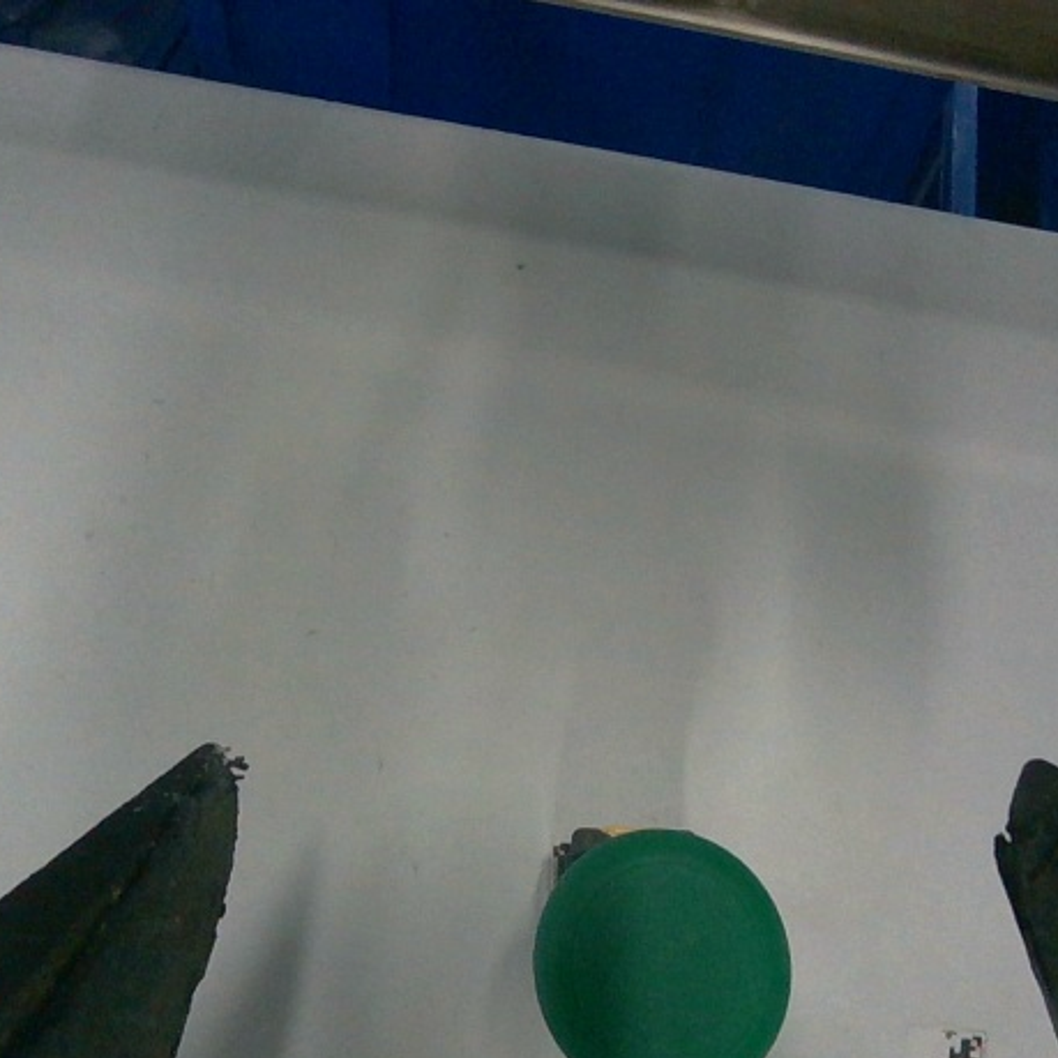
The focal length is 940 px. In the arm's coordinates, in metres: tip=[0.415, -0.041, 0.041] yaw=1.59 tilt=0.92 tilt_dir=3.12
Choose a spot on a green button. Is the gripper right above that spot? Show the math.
Green button: pixel (662, 964)
Going straight down, the gripper lands at: (581, 838)
Gap right in the image ≈ 0.012 m
Gap up in the image ≈ -0.017 m
Image right, in the arm's axes = (cos(yaw), sin(yaw)) = (cos(1.59), sin(1.59)) = (-0.019, 1.000)
Image up, in the arm's axes = (-sin(yaw), cos(yaw)) = (-1.000, -0.019)
Move = gap right × image right + gap up × image up = 0.012 × (-0.019, 1.000) + (-0.017) × (-1.000, -0.019) = (0.017, 0.012) m
New position = tip + move = (0.415, -0.041) + (0.017, 0.012) = (0.432, -0.029) m
Length of the move = √(0.017² + 0.012²) = 0.021 m
Lined up (within 0.02 m)? 0.021 ≥ 0.02, so no
